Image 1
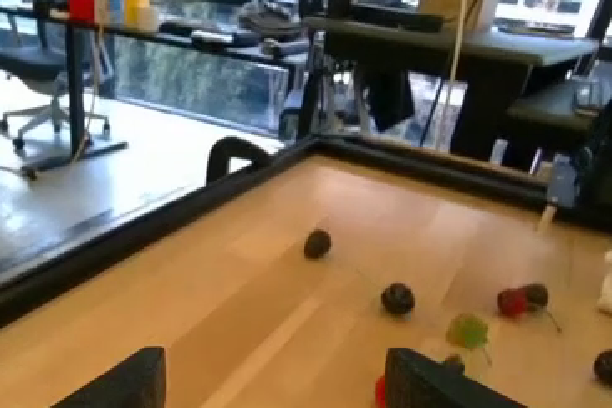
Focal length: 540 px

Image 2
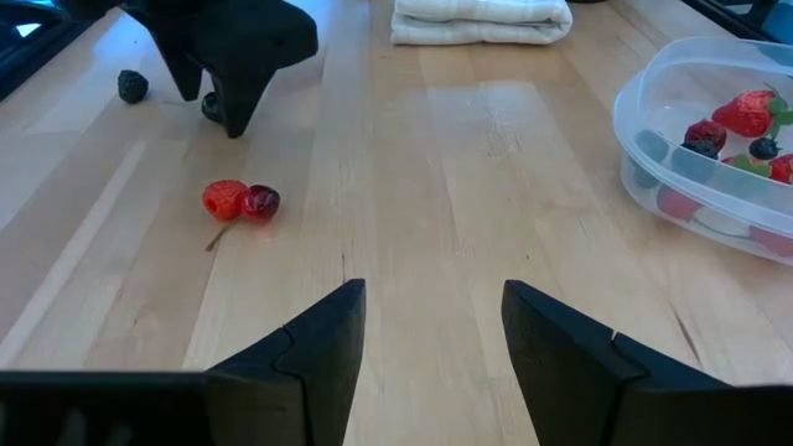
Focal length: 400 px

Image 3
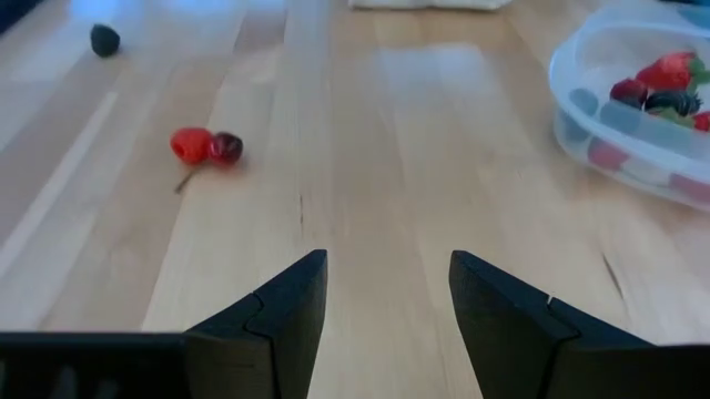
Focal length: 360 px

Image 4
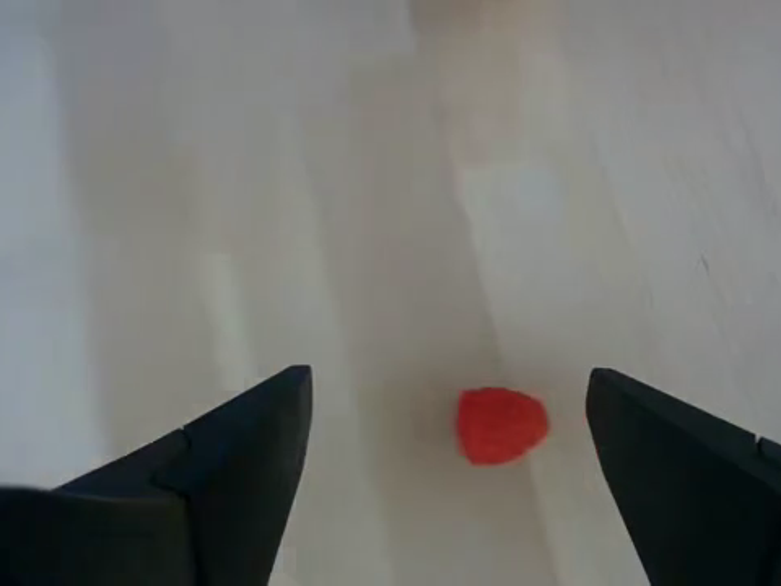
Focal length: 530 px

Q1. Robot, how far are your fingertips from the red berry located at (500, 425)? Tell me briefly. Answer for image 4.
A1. I estimate 2.0 inches.

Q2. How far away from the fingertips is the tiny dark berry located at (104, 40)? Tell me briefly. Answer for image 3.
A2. I'd put it at 14.3 inches.

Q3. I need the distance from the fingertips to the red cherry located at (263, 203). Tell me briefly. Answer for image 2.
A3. Approximately 6.2 inches.

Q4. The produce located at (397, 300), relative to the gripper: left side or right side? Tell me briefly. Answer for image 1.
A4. For the produce located at (397, 300), it's right.

